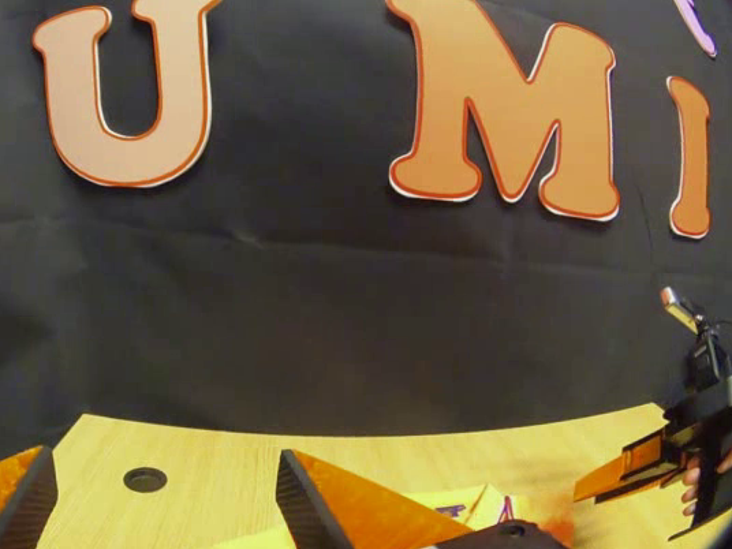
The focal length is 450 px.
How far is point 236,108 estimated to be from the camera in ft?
1.570

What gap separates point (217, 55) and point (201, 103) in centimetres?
7.5

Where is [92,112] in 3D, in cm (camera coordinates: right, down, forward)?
(-34.0, -25.3, 45.6)

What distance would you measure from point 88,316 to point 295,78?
46.6cm

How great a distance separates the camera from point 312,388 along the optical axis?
0.599m

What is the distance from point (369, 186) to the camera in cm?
53.4

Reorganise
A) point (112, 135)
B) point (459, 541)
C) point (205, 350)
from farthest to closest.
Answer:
point (205, 350) → point (112, 135) → point (459, 541)

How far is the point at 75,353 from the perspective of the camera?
1.712 feet

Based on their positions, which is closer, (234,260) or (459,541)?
(459,541)

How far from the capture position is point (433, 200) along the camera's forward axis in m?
0.549

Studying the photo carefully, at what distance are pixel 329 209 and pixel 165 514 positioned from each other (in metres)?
0.457

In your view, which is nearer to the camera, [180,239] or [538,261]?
[180,239]

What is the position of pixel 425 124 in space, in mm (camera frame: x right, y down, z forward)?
(88, -203, 519)

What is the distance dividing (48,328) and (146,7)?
543mm

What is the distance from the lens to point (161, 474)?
1.526 ft

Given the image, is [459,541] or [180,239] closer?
[459,541]

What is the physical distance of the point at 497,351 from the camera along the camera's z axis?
25.16 inches

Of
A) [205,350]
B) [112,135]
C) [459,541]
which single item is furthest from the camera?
[205,350]

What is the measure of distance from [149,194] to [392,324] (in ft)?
1.228

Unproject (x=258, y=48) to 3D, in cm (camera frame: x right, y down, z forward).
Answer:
(-10.3, -31.5, 46.4)

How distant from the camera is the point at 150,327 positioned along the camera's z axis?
53.5 cm

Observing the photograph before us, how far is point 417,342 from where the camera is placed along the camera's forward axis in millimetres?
607

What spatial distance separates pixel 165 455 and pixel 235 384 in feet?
0.499
